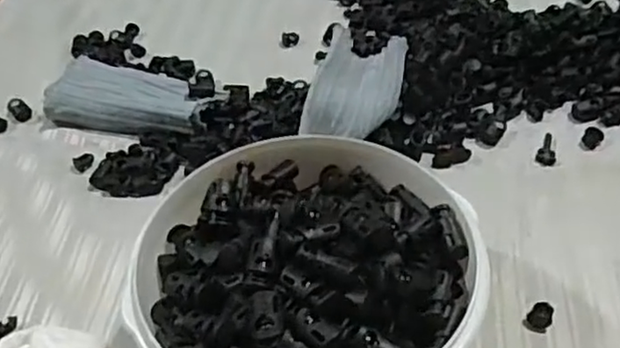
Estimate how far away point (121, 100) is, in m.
0.47
